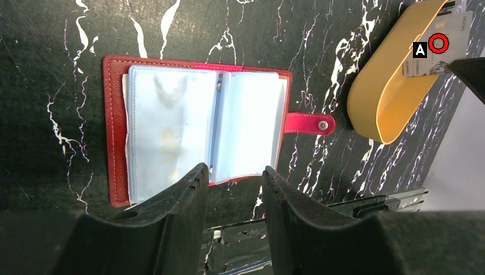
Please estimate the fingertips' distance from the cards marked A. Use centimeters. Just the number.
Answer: 32.7
